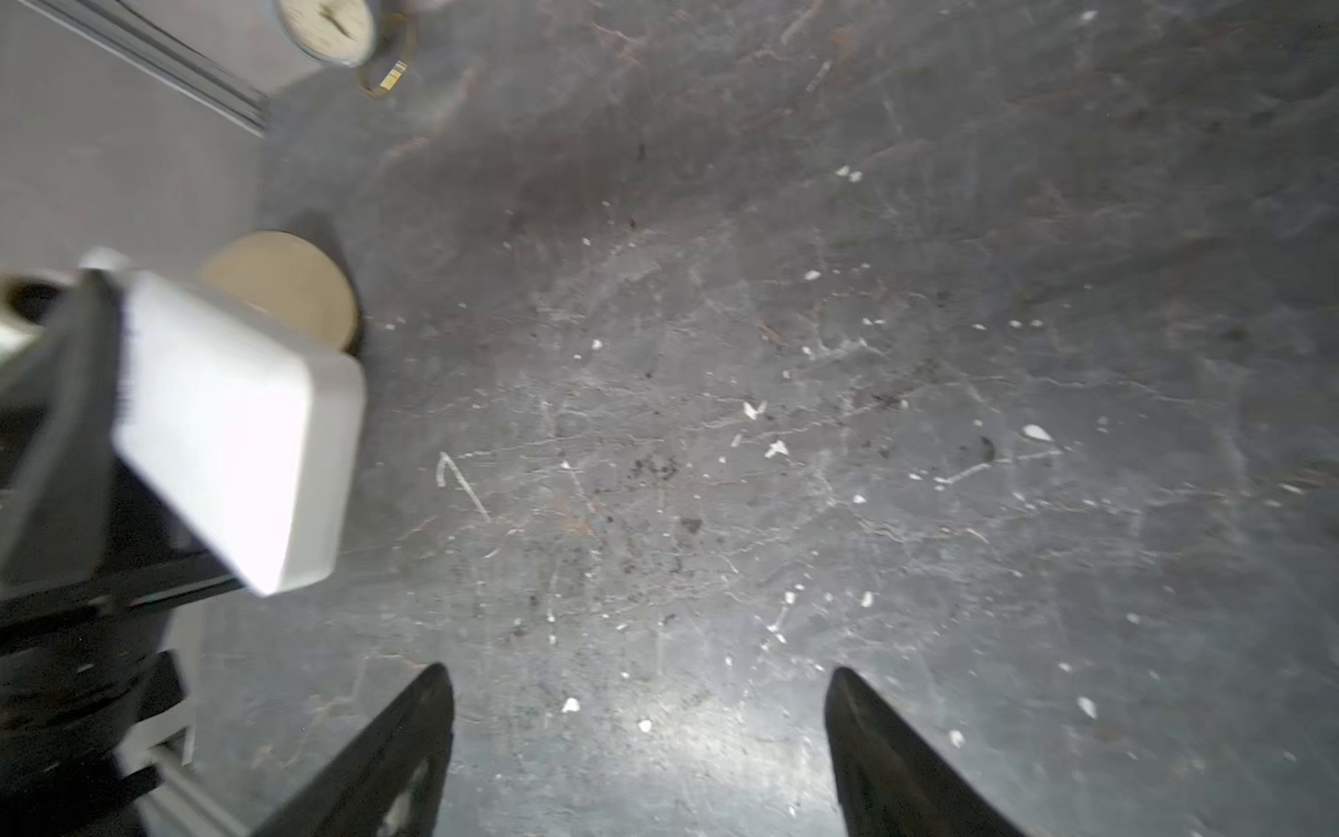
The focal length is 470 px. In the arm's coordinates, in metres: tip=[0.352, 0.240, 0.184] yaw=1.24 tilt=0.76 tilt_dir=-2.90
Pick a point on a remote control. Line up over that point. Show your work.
Remote control: pixel (231, 435)
Going straight down, the gripper lands at: (784, 567)
Offset right in the image: about -0.080 m
Offset up in the image: about 0.049 m
Image right, in the arm's axes = (cos(yaw), sin(yaw)) = (cos(1.24), sin(1.24)) = (0.325, 0.946)
Image up, in the arm's axes = (-sin(yaw), cos(yaw)) = (-0.946, 0.325)
Move = offset right * image right + offset up * image up = -0.080 * (0.325, 0.946) + 0.049 * (-0.946, 0.325) = (-0.072, -0.060) m
New position = tip + move = (0.352, 0.240) + (-0.072, -0.060) = (0.280, 0.180) m
Length of the move = sqrt((-0.072)^2 + (-0.060)^2) = 0.094 m
Lined up before moving (within 0.02 m)? 0.094 >= 0.02, so no
